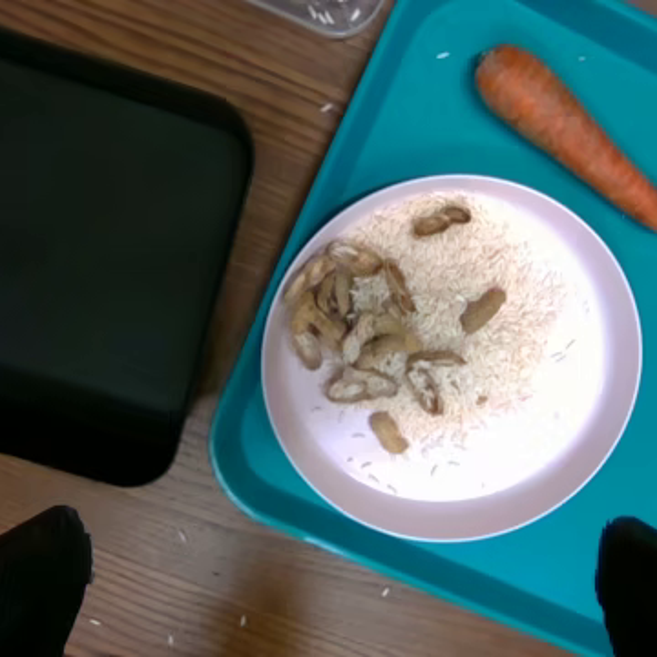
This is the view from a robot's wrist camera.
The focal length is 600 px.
Q: Taking min over x of the image's centre point and the carrot, which would be picked, the centre or the object?
A: The centre
Q: If you covered the right half of this photo with your hand, would most of the carrot still be visible?
A: No
